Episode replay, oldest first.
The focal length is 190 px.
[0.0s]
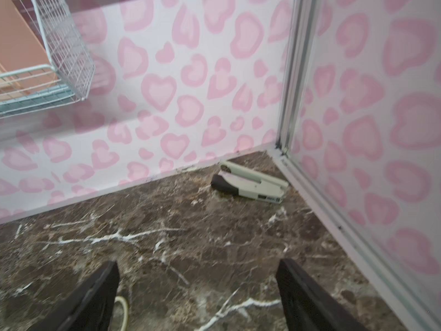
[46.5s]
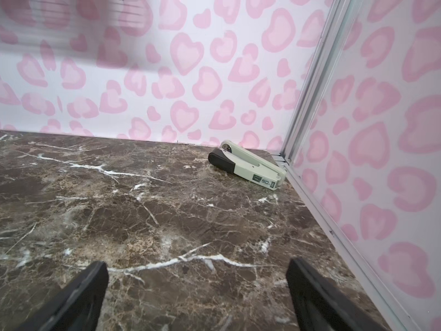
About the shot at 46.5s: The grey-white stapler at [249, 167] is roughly 5.4 cm across.
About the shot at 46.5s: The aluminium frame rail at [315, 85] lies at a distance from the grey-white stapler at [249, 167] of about 25.0 cm.
